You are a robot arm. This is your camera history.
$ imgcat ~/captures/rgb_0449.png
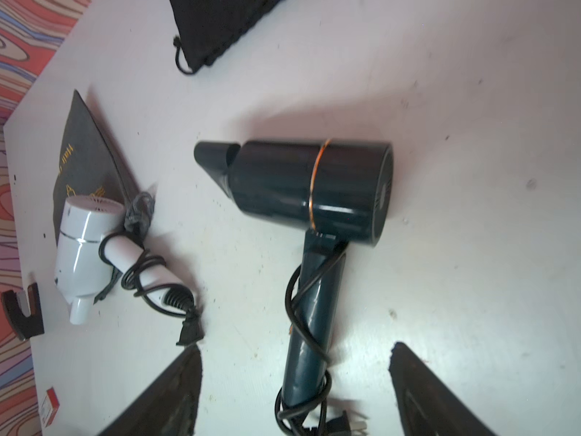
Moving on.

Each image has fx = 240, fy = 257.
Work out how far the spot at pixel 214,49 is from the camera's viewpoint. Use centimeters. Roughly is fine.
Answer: Approximately 27 centimeters
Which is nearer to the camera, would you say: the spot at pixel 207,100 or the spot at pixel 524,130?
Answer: The spot at pixel 524,130
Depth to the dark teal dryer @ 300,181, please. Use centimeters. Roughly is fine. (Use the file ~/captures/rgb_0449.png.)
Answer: Approximately 16 centimeters
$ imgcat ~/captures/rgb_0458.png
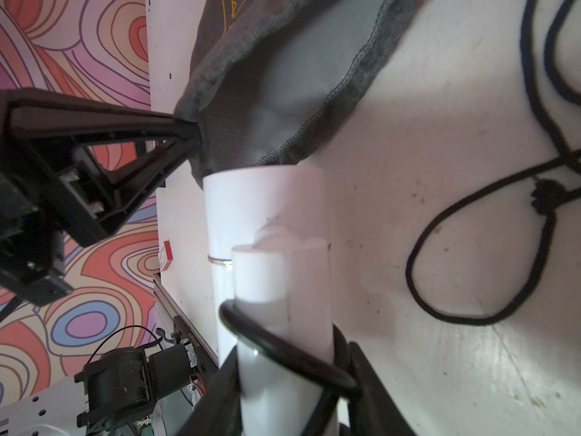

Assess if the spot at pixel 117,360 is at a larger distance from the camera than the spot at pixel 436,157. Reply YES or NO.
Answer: YES
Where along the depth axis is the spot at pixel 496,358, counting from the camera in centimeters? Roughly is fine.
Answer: Approximately 11 centimeters
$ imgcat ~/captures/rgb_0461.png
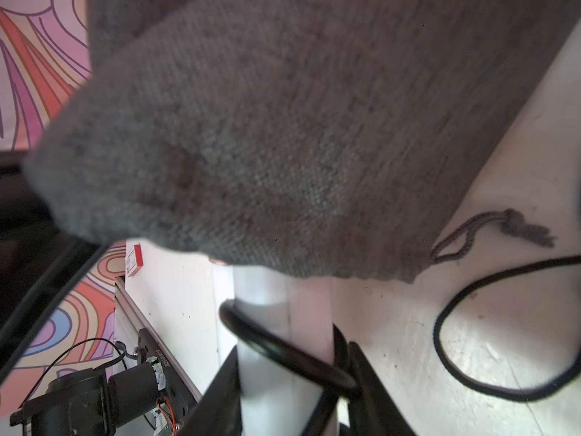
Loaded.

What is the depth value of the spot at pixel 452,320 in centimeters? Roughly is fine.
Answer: Approximately 13 centimeters
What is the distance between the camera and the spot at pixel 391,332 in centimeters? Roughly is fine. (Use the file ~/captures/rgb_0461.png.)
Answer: Approximately 15 centimeters
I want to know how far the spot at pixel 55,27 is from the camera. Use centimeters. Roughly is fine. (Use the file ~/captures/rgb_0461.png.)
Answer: Approximately 46 centimeters
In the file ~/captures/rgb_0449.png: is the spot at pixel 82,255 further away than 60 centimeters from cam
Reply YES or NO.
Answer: NO
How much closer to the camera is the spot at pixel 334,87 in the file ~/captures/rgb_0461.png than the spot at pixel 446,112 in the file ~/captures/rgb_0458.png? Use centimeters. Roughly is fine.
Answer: 6 centimeters
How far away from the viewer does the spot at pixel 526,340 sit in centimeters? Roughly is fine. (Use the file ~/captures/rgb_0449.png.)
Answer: Approximately 16 centimeters
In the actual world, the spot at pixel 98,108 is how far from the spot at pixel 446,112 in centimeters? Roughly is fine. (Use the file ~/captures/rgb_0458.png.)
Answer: Approximately 18 centimeters
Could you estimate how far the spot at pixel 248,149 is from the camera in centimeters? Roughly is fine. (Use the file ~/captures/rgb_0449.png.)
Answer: Approximately 19 centimeters
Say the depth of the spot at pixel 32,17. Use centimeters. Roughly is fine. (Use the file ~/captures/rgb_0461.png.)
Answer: Approximately 44 centimeters
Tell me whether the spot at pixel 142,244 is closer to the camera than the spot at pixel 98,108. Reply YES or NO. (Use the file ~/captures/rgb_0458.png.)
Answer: NO
